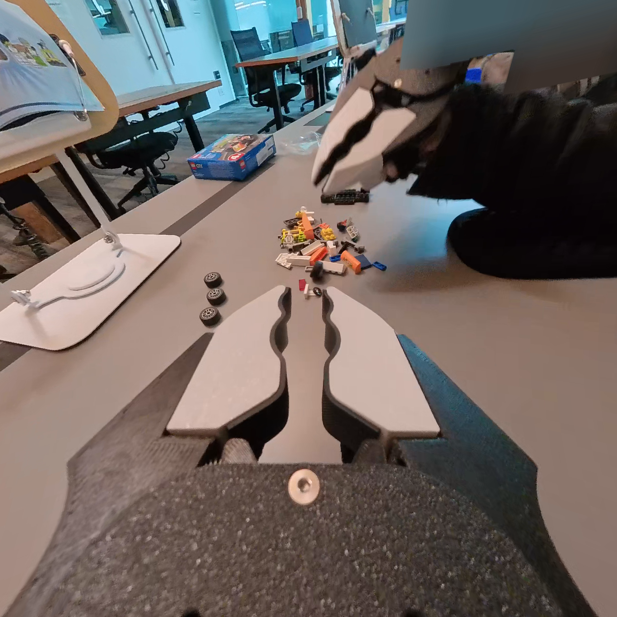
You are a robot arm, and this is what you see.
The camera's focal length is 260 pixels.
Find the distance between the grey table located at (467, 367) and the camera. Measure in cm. 21.4 cm
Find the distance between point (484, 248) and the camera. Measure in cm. 28.7 cm
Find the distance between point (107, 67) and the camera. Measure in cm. 361.6 cm
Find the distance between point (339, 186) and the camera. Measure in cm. 23.4 cm
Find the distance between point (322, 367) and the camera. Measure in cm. 23.1 cm
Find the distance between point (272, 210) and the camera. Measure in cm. 45.0 cm
